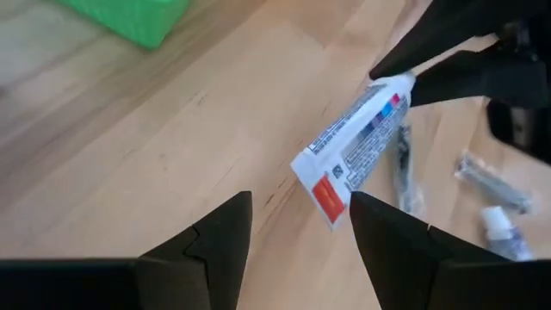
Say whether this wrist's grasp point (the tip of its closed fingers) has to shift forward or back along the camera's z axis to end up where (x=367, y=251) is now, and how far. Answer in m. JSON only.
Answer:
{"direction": "back", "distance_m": 0.018}

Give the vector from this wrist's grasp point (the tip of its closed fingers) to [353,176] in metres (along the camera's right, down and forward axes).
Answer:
(0.023, -0.011, 0.014)

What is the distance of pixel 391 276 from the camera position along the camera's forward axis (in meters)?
0.076

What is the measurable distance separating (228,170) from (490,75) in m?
0.159

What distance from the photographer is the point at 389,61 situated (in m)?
0.151

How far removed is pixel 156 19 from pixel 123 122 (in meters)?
0.062

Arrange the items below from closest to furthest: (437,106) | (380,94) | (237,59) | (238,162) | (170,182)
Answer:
(380,94) → (170,182) → (238,162) → (237,59) → (437,106)

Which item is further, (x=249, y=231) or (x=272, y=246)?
(x=272, y=246)

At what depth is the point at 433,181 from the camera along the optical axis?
25.1cm

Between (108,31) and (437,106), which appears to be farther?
(437,106)

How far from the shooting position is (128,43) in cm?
18.3

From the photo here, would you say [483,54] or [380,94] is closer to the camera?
[380,94]

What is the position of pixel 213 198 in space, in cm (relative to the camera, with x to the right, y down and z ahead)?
(-3.9, 2.5, 17.1)

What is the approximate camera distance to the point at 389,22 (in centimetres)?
30.9

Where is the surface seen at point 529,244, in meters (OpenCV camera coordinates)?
(0.249, 0.086, 0.274)

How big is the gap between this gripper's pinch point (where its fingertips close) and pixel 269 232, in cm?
7.5

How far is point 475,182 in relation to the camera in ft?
0.885

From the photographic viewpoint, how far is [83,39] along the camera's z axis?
0.172 meters

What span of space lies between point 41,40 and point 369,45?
265 mm

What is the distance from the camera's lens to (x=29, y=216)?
0.134 m

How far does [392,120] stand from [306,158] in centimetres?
5.4

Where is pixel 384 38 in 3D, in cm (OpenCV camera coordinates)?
(11.4, -12.7, 29.6)

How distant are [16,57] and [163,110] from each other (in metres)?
0.081

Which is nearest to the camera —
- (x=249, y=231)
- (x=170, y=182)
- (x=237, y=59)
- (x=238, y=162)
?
(x=249, y=231)

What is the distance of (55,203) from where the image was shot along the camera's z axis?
5.50 inches

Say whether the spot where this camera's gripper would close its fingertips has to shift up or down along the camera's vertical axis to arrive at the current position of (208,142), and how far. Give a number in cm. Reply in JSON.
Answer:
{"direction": "up", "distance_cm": 2.9}

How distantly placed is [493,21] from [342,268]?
0.163 meters
